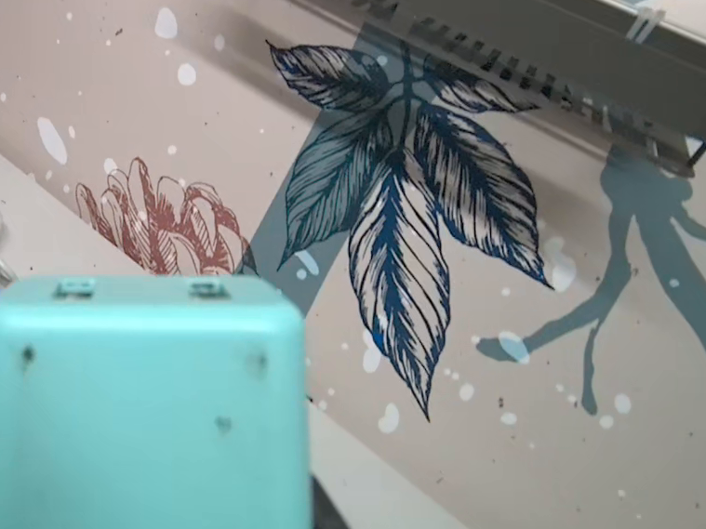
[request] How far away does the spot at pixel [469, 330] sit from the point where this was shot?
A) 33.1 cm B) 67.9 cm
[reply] B
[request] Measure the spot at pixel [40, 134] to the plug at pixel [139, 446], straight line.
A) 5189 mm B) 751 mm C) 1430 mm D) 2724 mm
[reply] B
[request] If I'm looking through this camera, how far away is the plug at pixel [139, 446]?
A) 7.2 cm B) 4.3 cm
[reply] A
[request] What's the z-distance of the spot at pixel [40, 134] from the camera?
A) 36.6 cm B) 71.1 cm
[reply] B
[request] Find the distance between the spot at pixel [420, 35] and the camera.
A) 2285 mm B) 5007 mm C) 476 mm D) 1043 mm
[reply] C
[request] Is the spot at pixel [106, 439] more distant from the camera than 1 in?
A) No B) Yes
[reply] B
